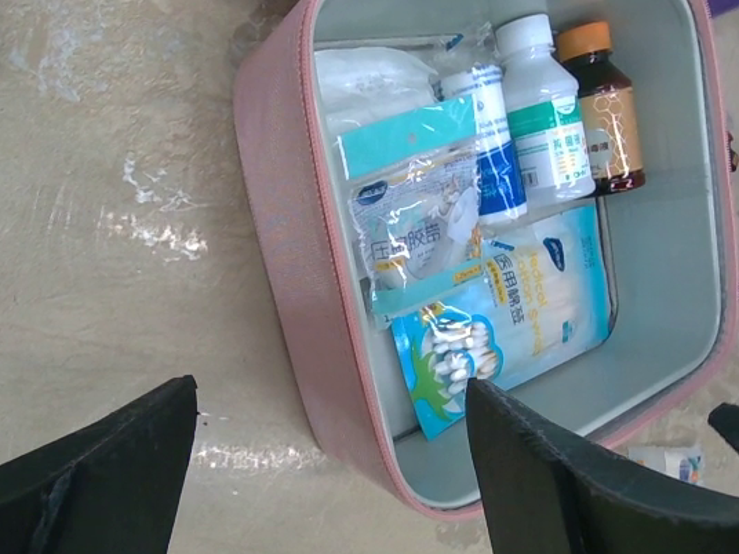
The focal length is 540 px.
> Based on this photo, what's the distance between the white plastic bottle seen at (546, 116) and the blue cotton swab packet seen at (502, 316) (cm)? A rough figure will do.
11 cm.
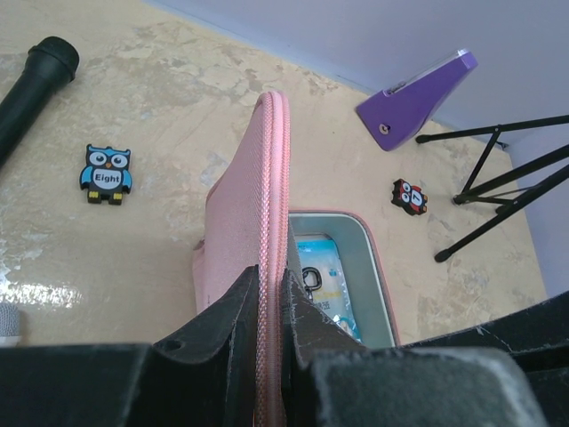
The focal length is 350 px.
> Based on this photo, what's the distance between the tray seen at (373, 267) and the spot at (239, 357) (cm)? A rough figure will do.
43 cm.
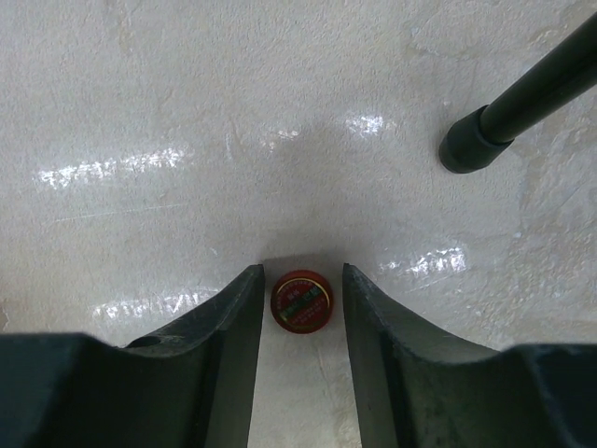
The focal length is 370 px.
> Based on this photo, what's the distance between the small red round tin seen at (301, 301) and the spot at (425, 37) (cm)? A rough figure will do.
11 cm.
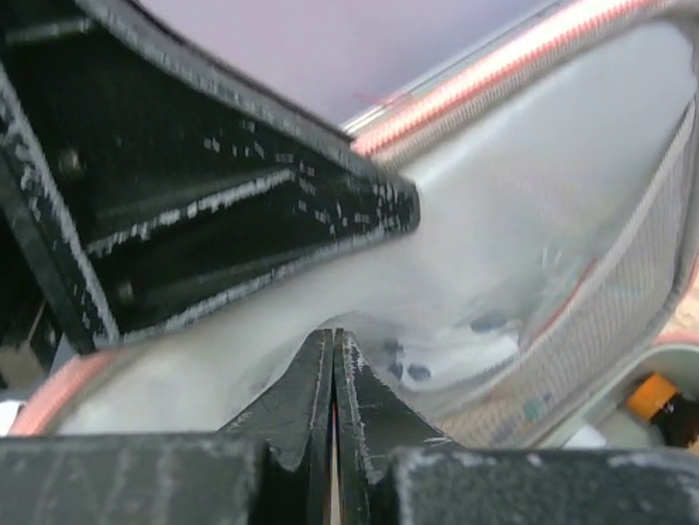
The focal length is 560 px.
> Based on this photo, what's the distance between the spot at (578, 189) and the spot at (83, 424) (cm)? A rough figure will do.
16 cm.
